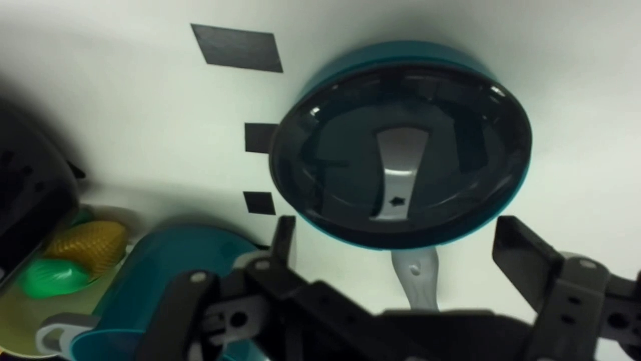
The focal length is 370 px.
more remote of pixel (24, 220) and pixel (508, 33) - pixel (24, 220)
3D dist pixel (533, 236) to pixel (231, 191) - 16.5 centimetres
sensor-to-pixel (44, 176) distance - 19.3 centimetres
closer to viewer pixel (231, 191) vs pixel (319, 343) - pixel (319, 343)
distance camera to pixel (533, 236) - 13.4 centimetres
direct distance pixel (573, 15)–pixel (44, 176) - 25.7 centimetres
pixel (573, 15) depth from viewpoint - 14.4 centimetres
